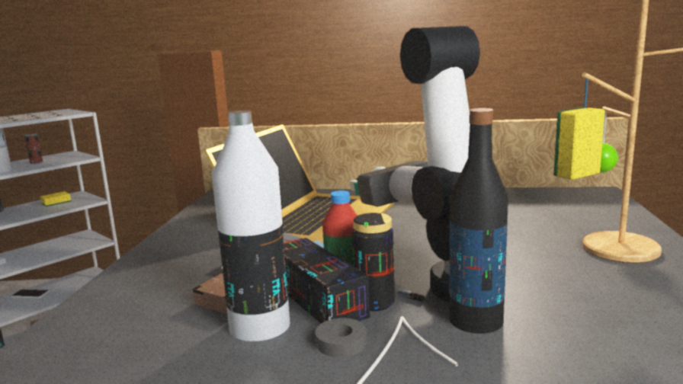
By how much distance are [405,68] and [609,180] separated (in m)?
0.82

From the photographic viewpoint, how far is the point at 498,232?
725 millimetres

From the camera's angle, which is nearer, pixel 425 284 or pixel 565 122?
pixel 565 122

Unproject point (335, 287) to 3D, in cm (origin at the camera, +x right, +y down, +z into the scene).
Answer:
(-0.8, 13.3, 77.2)

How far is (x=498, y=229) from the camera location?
0.72 m

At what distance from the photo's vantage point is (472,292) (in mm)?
746

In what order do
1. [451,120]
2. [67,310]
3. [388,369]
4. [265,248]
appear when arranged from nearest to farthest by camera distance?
[388,369], [265,248], [451,120], [67,310]

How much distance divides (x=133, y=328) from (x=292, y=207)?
56.1 centimetres

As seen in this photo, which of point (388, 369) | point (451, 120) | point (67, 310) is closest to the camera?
point (388, 369)

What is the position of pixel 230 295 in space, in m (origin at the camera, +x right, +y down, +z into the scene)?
(-0.152, 0.142, 0.762)

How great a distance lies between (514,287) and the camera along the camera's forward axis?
890mm

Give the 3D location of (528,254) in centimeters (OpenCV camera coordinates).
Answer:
(34.3, 11.4, 101.8)

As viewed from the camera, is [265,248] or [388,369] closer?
[388,369]

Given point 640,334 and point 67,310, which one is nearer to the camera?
point 640,334

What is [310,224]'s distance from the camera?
119.4 cm

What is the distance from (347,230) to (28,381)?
1.561 ft

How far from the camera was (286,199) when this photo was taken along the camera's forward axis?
1.31 metres

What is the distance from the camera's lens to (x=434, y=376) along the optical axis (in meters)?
0.67

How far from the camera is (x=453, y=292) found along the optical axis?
771 mm

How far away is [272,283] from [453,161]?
31.7cm

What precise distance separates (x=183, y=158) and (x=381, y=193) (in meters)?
1.35

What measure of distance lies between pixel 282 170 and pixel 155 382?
0.72m

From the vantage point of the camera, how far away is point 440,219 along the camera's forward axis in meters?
0.84
